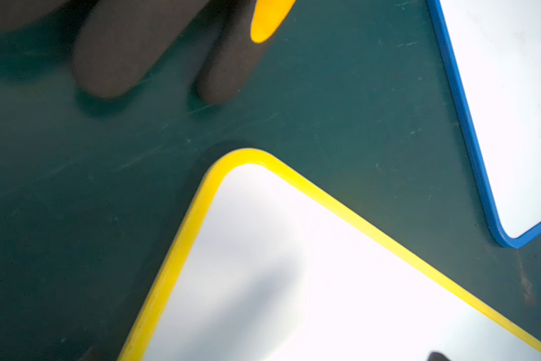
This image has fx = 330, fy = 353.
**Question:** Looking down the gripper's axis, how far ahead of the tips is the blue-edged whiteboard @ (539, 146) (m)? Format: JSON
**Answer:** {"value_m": 0.148}

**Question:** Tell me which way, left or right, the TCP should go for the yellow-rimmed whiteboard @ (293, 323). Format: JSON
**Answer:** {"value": "right"}

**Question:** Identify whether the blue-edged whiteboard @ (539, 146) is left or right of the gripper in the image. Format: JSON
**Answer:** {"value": "right"}

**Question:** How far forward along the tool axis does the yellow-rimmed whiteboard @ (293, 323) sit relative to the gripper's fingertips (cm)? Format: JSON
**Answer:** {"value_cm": 2.5}

